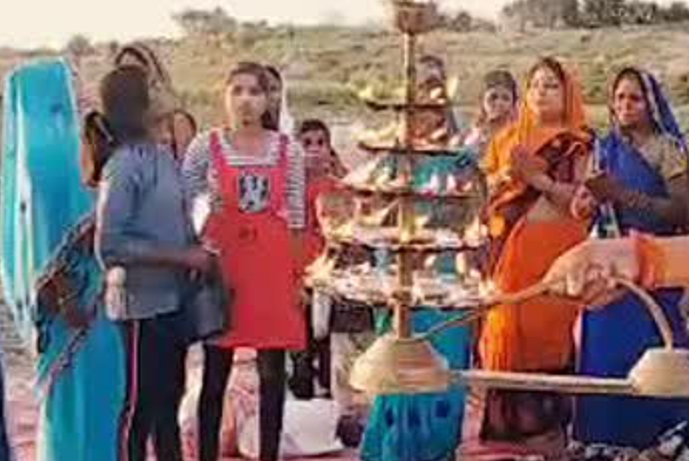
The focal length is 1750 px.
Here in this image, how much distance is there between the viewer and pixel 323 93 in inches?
878

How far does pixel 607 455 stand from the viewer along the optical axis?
691cm

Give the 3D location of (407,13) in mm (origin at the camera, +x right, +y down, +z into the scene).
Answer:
(107, -367, 2966)

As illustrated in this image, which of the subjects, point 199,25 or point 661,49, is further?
point 199,25

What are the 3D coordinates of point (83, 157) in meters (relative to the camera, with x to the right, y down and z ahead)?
(-0.89, -0.25, 6.07)

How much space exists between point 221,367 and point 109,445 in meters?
0.48

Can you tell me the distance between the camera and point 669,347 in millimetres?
3011

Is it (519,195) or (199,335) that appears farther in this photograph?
(519,195)

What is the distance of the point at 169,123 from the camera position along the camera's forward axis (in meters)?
6.07

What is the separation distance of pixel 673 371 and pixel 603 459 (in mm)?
4048

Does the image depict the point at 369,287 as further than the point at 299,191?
No

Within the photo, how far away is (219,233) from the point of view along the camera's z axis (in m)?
6.26

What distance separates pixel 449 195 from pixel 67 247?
3.40 m

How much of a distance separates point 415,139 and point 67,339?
3.50m

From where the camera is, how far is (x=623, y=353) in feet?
22.9

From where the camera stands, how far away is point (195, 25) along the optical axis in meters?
31.4

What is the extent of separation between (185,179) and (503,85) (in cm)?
214

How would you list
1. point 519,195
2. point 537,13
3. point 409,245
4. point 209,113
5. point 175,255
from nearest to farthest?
1. point 409,245
2. point 175,255
3. point 519,195
4. point 209,113
5. point 537,13

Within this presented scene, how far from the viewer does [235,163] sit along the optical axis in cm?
624

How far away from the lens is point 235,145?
6.25m

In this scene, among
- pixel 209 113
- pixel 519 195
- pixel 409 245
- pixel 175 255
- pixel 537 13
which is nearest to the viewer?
pixel 409 245

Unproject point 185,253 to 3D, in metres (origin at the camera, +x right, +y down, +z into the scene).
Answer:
(-0.52, 0.07, 5.77)

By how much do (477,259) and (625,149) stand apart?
3892mm
